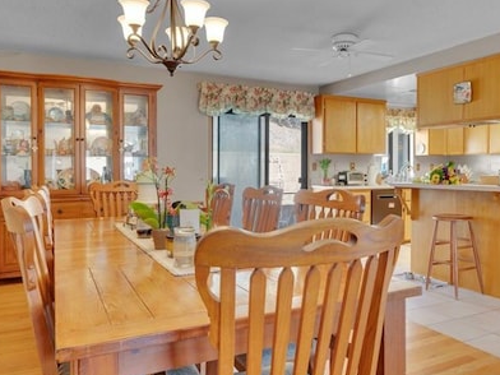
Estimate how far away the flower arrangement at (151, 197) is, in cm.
203.3
